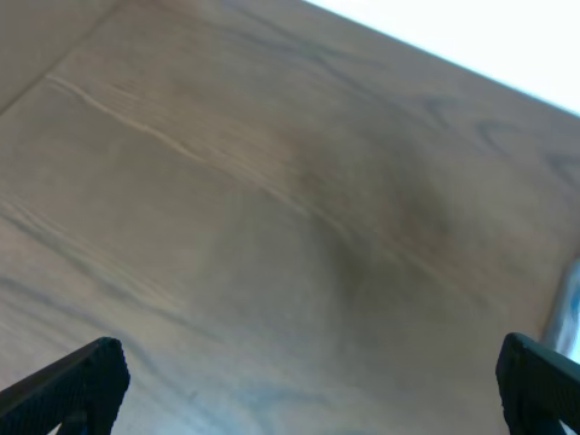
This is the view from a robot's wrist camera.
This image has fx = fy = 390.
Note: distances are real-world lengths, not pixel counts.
Measured point to point, the point at (543, 23) and the point at (9, 181) are 74 cm apart.
Along the camera's viewing axis, the point at (157, 272) is 48 cm out.
The segment joining the point at (157, 272) and the point at (93, 311) has a length of 8 cm.
